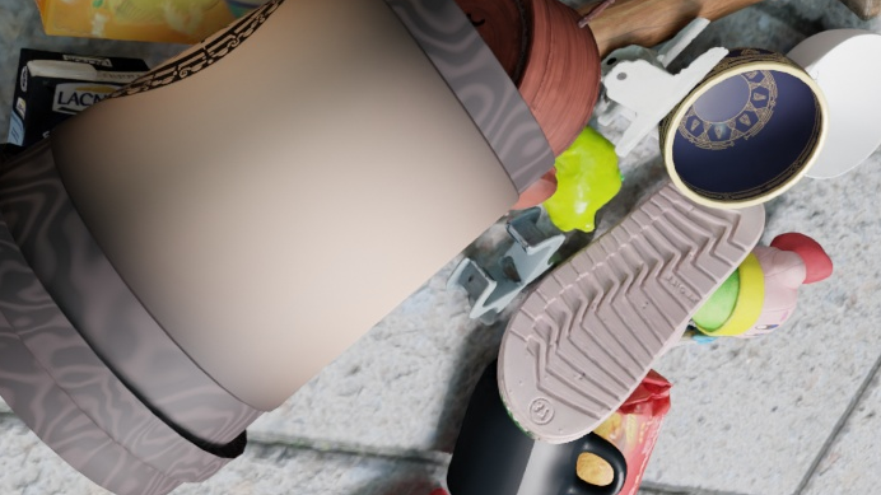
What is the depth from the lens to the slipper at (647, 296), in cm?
80.8
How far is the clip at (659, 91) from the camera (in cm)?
72.8
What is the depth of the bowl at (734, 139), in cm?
78.4
